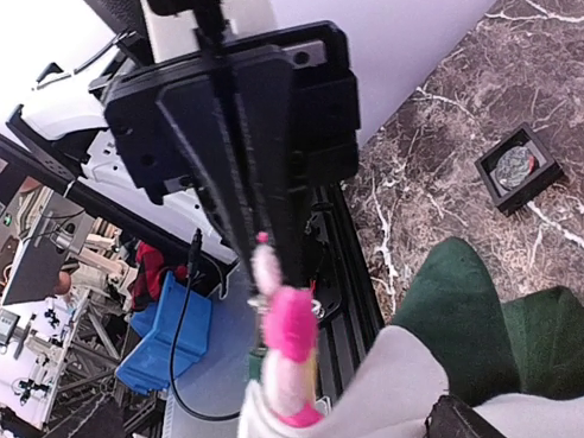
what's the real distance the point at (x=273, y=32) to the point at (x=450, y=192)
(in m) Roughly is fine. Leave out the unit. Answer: 0.32
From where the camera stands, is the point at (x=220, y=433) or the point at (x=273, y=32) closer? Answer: point at (x=273, y=32)
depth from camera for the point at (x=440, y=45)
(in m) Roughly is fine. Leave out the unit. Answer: 0.55
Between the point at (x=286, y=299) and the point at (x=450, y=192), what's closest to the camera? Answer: point at (x=286, y=299)
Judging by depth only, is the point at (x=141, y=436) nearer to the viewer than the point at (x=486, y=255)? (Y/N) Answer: N
